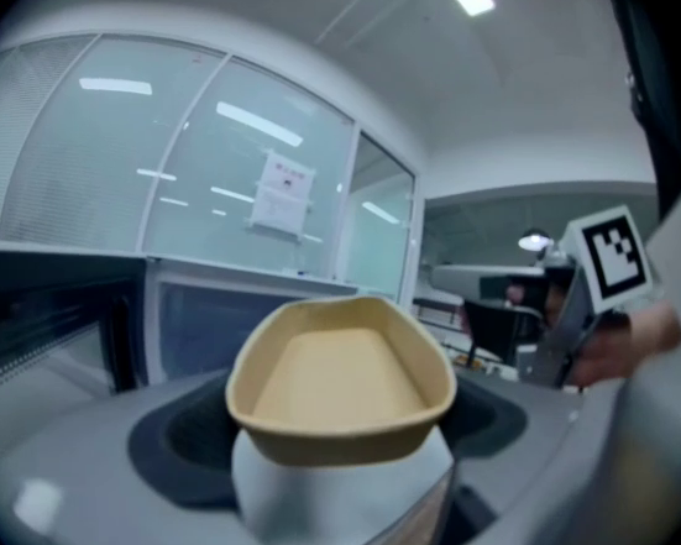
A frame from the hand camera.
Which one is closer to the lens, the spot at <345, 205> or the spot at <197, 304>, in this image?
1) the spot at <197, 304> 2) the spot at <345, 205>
1

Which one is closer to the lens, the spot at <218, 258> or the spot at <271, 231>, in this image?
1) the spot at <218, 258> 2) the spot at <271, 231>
1

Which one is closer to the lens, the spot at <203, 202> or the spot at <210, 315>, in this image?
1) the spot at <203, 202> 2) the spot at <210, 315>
2

